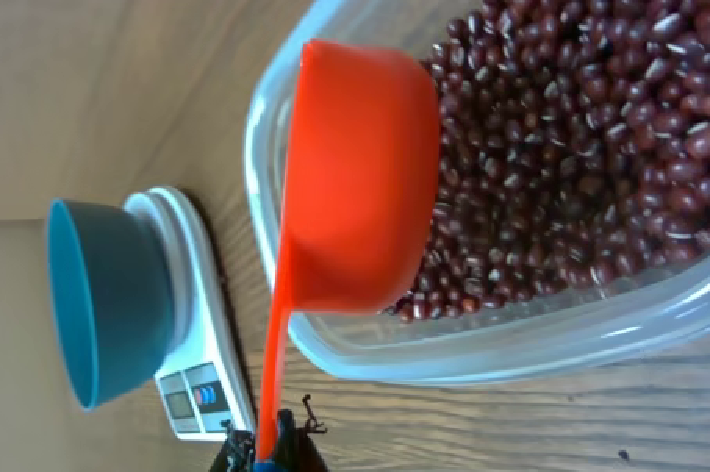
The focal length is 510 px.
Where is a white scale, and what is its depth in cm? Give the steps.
Location: (199, 375)
Edge pixels: (152, 190), (215, 440)
Apparent size = sqrt((215 - 152)**2 + (440 - 190)**2) = 258 px
Actual size ~ 21.0 cm
Depth = focal length * actual size / apparent size = 510 * 21.0 / 258 = 41.5 cm
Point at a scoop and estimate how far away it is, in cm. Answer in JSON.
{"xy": [366, 119], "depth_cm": 9.6}
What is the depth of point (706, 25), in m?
0.107
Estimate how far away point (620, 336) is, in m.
0.101
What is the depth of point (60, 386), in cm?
110.1
